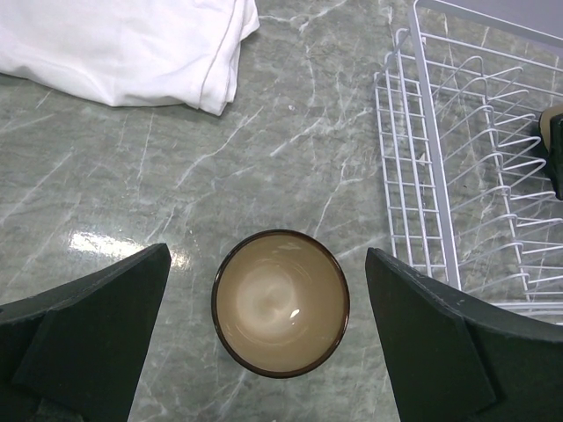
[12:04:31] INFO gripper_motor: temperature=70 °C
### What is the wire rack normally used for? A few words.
Holding or drying dishes

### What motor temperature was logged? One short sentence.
The logged motor temperature was 70 °C.

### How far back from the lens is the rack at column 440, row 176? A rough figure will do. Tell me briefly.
Around 0.28 m.

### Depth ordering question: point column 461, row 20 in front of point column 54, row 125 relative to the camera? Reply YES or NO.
NO

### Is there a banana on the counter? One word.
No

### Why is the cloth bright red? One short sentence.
The cloth is white, not red.

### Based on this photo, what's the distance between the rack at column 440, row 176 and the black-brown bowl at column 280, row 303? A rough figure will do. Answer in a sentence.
The distance is about 0.18 m.

